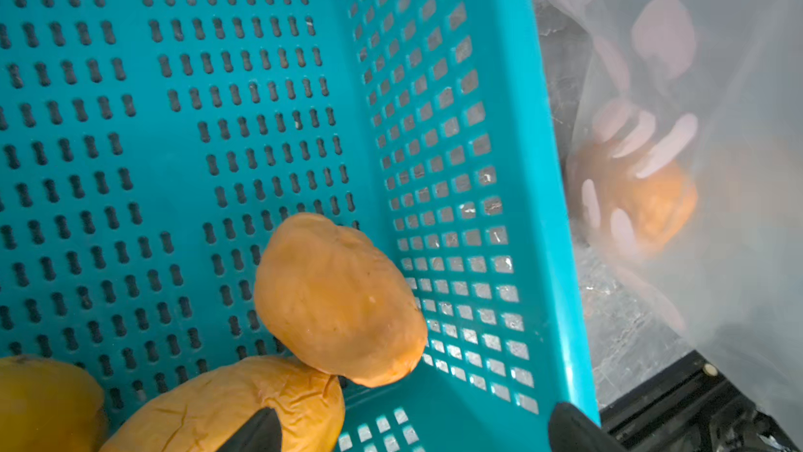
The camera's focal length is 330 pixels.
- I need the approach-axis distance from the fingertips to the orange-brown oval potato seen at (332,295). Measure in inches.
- About 1.7 in.
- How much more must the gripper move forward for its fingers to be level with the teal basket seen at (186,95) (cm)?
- 10.8 cm ahead.
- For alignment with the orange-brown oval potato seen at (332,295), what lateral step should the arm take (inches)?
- 1.2 in left to line up with the orange-brown oval potato seen at (332,295).
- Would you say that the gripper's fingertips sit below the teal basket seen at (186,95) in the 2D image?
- Yes.
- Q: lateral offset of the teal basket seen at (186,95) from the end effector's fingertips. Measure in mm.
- 109 mm left, roughly.
